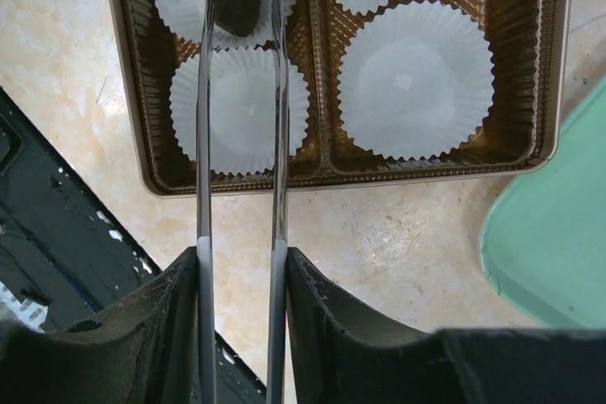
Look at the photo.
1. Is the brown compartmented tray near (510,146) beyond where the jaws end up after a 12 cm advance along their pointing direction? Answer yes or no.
No.
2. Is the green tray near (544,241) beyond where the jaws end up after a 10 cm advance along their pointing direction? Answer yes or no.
No.
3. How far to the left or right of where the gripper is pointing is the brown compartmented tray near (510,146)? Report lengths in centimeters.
12.8 cm to the right.
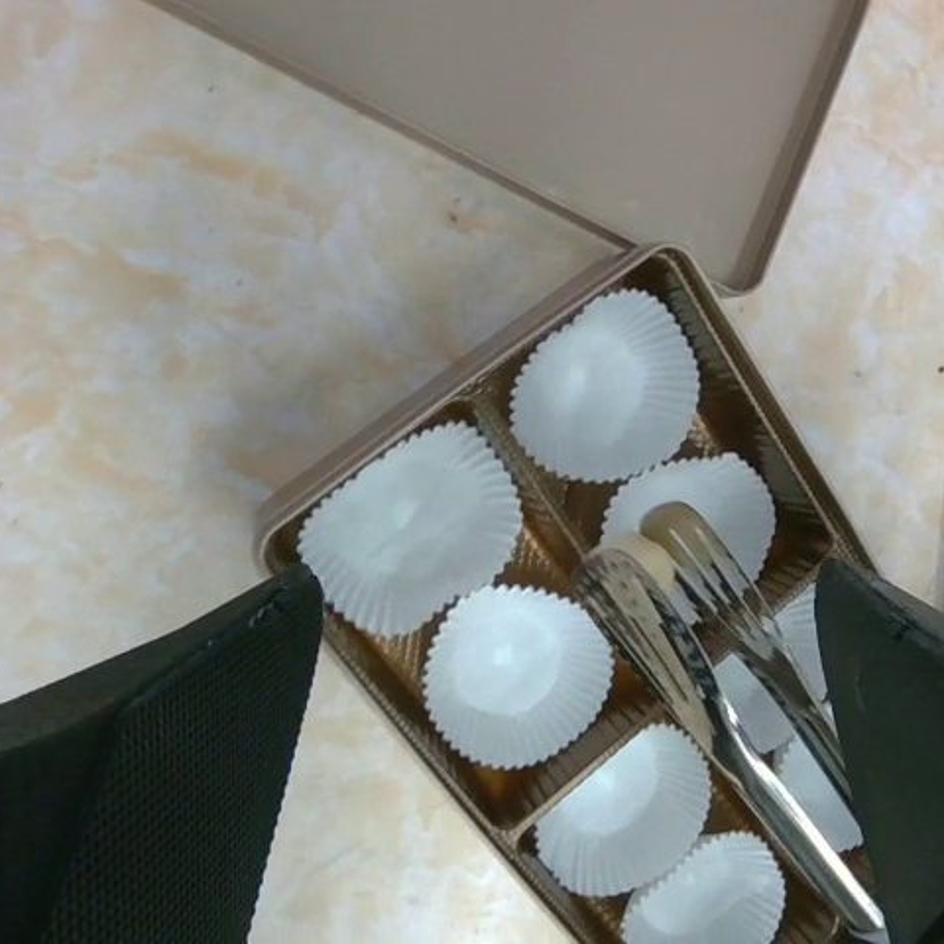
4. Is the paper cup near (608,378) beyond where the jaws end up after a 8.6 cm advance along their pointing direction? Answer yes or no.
Yes.
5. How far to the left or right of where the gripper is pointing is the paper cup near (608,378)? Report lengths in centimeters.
1.7 cm to the right.
